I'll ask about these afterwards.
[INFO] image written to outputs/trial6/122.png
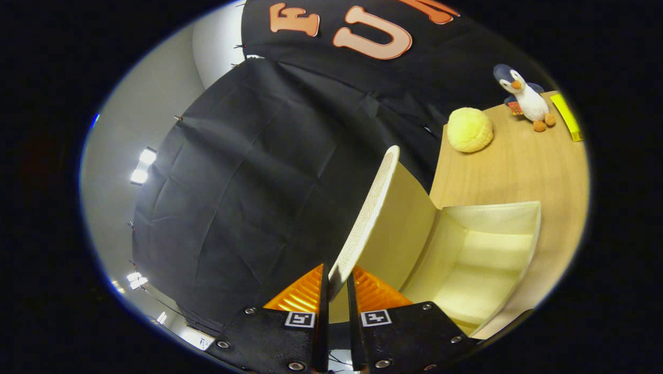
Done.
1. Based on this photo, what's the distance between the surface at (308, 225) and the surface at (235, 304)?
Roughly 643 millimeters
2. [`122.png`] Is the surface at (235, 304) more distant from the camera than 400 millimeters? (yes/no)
Yes
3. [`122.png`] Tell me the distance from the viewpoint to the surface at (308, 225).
Roughly 760 millimeters
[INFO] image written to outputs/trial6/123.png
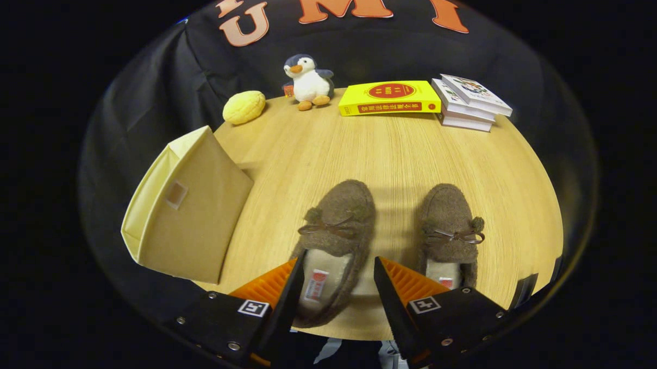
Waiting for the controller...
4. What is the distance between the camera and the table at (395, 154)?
Roughly 333 millimeters
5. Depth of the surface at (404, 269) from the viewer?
Roughly 109 millimeters
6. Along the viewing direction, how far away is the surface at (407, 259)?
Roughly 213 millimeters
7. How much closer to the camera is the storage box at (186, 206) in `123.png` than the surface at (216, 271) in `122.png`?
402 millimeters
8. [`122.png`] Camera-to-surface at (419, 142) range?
Roughly 923 millimeters
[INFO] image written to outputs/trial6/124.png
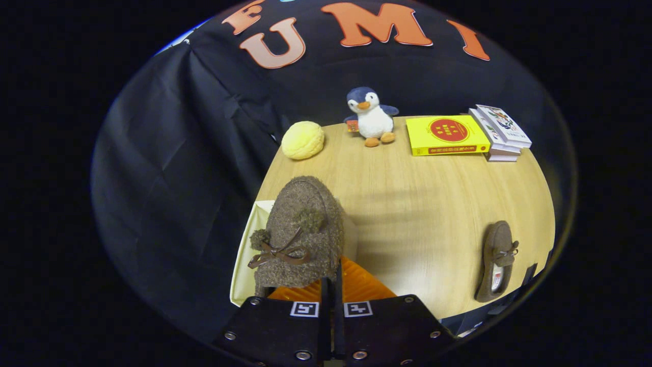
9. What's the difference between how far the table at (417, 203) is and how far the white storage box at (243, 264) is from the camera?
Roughly 114 millimeters
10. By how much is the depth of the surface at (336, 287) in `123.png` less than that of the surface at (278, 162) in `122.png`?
635 millimeters
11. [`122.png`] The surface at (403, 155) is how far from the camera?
Roughly 935 millimeters
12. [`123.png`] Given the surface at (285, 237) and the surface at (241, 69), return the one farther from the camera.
The surface at (241, 69)
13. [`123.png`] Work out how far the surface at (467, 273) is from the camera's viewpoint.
Roughly 120 millimeters
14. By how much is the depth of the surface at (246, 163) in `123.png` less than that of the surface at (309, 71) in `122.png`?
385 millimeters
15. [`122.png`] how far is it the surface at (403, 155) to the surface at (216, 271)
Roughly 1212 millimeters
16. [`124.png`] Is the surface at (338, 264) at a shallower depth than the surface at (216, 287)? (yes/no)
Yes
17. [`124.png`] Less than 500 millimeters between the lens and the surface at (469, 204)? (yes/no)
Yes
